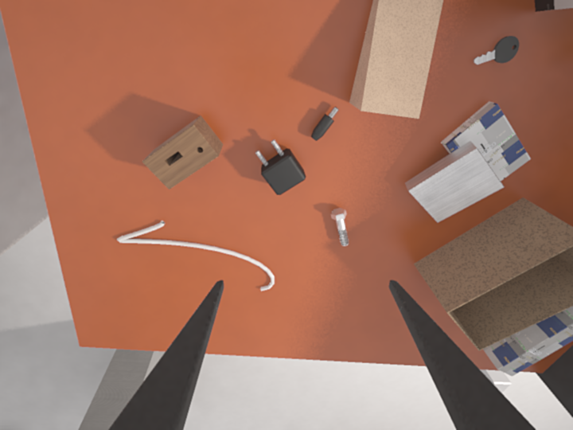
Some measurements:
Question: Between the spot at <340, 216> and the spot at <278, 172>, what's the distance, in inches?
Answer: 3.7

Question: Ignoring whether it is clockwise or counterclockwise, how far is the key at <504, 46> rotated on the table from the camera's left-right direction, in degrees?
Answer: 37

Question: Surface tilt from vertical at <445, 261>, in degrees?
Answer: 0

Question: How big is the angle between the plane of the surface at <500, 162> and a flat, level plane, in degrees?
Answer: 0

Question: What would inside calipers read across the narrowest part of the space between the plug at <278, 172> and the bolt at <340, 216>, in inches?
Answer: 2.4

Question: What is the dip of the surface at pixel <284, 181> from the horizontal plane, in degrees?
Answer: 0

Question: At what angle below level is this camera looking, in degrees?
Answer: 59

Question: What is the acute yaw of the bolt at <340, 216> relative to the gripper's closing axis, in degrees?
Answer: 75

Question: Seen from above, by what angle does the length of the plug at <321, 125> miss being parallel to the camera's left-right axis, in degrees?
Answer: 55

